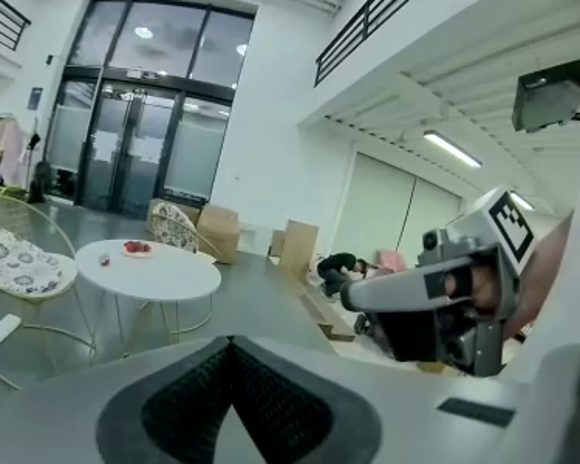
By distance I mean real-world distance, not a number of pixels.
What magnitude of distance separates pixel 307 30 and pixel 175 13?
2.548m

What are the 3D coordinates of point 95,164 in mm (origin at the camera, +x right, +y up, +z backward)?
(-3479, 1257, -3204)

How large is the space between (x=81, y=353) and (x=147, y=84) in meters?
4.370

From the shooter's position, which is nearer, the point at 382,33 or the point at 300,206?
the point at 382,33

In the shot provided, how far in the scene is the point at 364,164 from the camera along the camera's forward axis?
4.605 m

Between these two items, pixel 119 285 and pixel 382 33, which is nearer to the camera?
pixel 119 285

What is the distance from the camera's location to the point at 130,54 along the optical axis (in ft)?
9.769

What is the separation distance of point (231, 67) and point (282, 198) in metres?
2.612

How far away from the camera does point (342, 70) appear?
8.963ft

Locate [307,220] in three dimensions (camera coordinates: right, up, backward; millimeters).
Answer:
(315, 211, -4369)

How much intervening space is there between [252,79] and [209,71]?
0.828 metres

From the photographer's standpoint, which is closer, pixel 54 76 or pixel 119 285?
pixel 119 285

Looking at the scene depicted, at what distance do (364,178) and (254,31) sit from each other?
343.7 cm

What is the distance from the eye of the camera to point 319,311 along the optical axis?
275.3 centimetres

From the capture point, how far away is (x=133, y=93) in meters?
3.208

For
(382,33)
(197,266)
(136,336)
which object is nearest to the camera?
(197,266)

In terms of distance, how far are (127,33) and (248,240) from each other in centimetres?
464.1

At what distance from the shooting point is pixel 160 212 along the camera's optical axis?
121.9 cm

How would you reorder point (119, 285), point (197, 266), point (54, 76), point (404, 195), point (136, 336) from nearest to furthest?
1. point (119, 285)
2. point (197, 266)
3. point (136, 336)
4. point (54, 76)
5. point (404, 195)

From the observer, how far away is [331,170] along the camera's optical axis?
4.358 meters

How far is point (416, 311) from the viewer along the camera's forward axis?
0.654 ft

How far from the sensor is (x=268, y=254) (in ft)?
13.693

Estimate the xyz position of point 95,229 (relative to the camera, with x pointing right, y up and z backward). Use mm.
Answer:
(-2721, 16, -2570)
